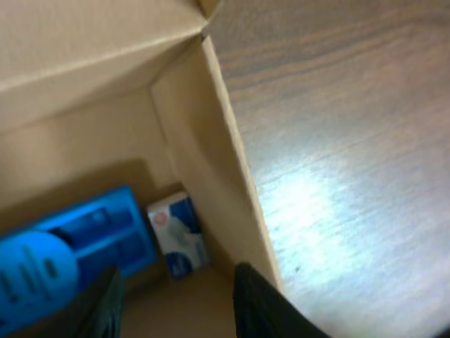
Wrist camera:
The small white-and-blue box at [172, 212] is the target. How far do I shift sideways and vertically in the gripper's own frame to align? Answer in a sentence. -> In the end effector's frame, pointing the fingers straight at the small white-and-blue box at [172, 212] calls for a shift of 0.6 centimeters left and 4.2 centimeters down.
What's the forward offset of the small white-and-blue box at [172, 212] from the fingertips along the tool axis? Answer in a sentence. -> The axial distance from the jaws to the small white-and-blue box at [172, 212] is 9.8 centimeters.
